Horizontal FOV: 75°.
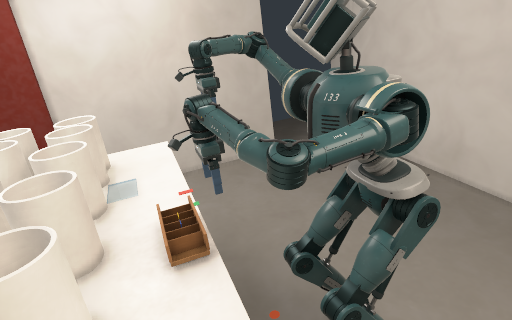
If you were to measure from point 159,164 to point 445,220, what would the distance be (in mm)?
1765

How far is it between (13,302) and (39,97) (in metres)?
2.576

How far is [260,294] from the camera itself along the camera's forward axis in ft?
5.660

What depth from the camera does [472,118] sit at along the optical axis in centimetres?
230.7

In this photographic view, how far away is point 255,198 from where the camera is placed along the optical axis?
2670mm

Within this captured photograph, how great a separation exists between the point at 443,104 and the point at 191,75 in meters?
2.093

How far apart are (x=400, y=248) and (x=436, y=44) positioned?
1.992 m

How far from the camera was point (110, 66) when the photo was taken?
110.23 inches

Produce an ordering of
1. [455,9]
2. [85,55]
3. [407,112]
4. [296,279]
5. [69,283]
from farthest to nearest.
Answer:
[85,55]
[455,9]
[296,279]
[407,112]
[69,283]

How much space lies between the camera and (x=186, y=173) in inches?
130.34

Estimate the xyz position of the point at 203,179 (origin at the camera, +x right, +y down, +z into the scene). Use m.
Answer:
(-0.490, 0.182, 3.129)

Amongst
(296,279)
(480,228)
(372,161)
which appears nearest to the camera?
(372,161)

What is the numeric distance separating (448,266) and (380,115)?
1397 millimetres

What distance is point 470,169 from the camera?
2419mm

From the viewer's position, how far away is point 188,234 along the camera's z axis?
3.219ft

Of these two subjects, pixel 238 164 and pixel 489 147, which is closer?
pixel 489 147

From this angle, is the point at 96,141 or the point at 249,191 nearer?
the point at 96,141

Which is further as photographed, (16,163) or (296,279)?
(296,279)

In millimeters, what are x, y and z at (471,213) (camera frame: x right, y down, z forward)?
(1377, 342, 2141)

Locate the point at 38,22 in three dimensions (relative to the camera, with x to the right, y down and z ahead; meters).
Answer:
(-1.644, -1.039, 2.534)

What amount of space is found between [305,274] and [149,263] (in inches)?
24.75

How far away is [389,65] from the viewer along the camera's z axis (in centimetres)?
291.6

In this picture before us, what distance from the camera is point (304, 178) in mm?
678
